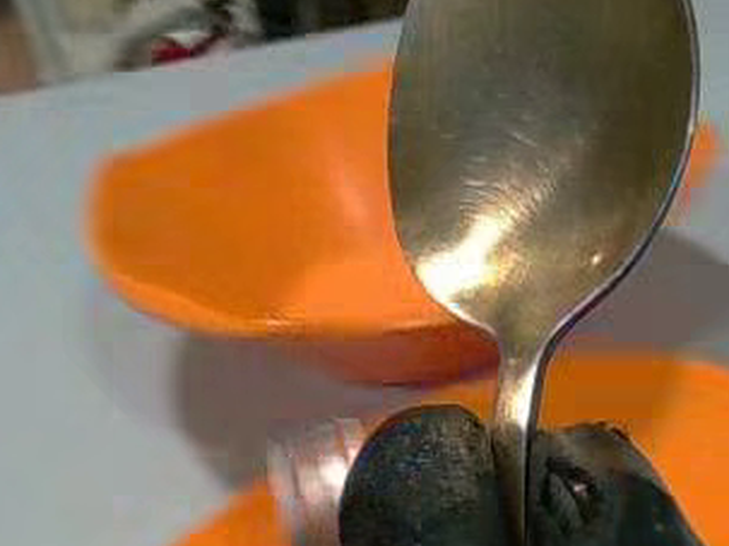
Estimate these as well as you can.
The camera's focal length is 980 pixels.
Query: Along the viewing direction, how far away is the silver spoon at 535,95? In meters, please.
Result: Approximately 0.123 meters
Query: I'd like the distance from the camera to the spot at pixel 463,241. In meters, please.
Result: Approximately 0.126 meters
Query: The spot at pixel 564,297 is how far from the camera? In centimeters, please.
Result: Approximately 11.3 centimeters
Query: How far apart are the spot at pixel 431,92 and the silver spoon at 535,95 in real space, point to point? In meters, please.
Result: Approximately 0.016 meters
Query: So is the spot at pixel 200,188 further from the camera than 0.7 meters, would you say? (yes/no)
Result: No
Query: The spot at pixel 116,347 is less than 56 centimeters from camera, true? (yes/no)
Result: Yes
